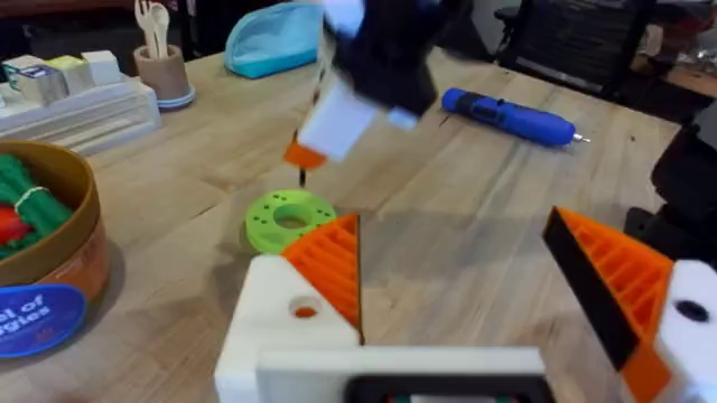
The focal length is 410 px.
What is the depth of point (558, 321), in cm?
36.2
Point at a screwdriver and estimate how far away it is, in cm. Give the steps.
Position in the image: (527, 122)
Endpoints: (511, 133), (520, 106)
Size in the image = sqrt((520 - 511)^2 + (133 - 106)^2) = 28 px
True size: about 4.3 cm
Distance = focal length * true size / size in the image = 410 * 4.3 / 28 = 63.0 cm
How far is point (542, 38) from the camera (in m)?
1.587
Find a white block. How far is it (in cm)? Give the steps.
Position in the image: (101, 59)
Endpoints: (97, 52), (107, 83)
Size in the image = sqrt((107 - 97)^2 + (83 - 52)^2) = 33 px
True size: about 3.6 cm
Distance = focal length * true size / size in the image = 410 * 3.6 / 33 = 44.7 cm
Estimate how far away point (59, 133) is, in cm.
44.4
